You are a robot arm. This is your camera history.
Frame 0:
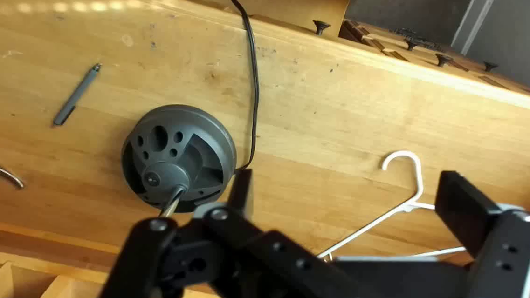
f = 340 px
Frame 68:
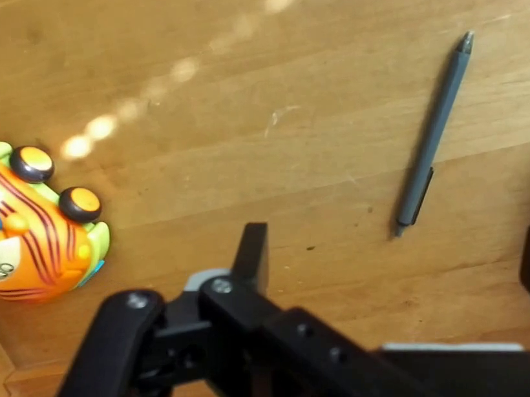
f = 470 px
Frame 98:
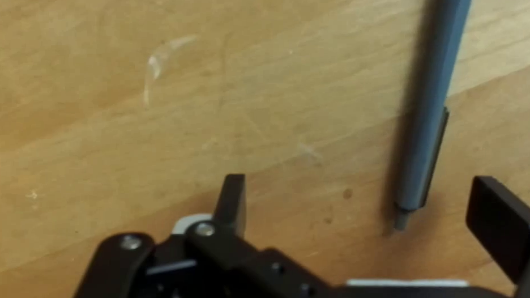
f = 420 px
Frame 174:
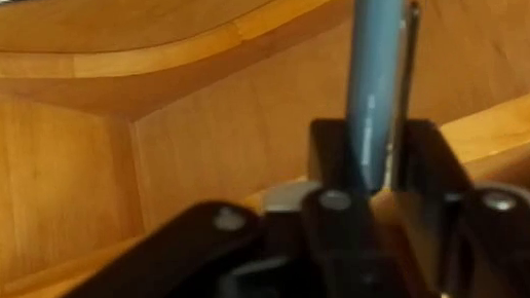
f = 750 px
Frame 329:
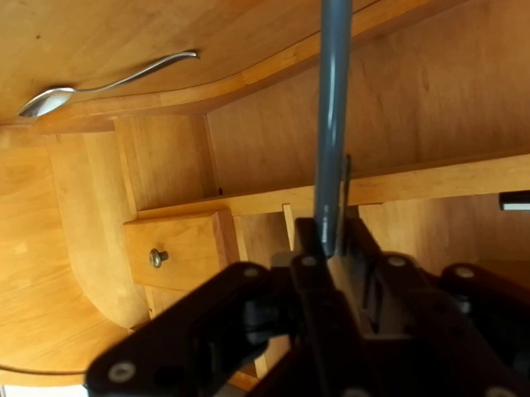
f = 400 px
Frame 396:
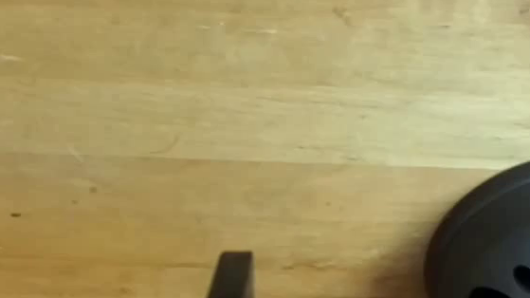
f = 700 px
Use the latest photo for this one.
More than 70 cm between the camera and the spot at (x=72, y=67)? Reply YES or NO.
NO.
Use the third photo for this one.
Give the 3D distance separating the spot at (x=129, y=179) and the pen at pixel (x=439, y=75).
About 13.1 cm.
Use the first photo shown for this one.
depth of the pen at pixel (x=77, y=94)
About 53.2 cm.
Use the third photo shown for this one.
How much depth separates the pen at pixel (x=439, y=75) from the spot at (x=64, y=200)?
About 3.4 cm.
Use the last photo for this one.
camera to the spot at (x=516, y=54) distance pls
About 37.3 cm.
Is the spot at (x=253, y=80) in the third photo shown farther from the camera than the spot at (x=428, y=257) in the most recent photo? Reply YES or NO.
NO.
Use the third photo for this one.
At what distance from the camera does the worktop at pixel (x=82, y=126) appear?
About 16.9 cm.
